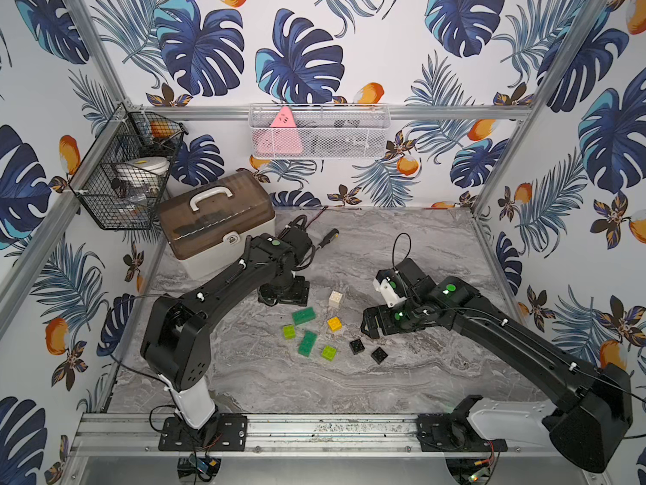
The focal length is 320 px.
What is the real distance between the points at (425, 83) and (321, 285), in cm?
66.2
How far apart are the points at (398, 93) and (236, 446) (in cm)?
101.1
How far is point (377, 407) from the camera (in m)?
0.80
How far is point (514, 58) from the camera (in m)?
0.85
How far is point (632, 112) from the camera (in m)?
0.67
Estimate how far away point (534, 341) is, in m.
0.47
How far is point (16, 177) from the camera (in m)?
0.60
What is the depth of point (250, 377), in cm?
84.8
